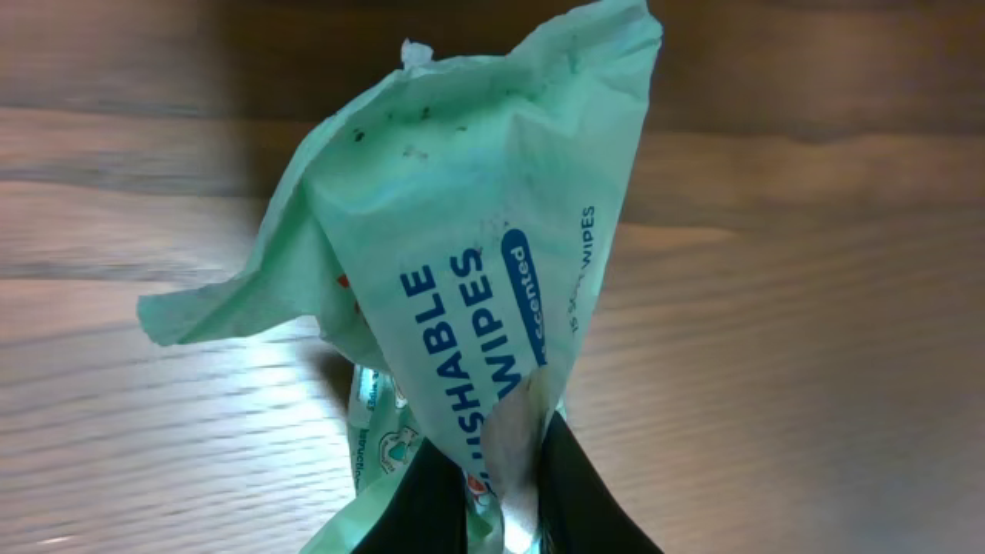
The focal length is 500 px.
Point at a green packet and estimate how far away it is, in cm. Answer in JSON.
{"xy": [442, 216], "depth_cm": 7.2}
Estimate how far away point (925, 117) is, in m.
0.113
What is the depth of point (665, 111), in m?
0.100
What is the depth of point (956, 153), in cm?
11.9
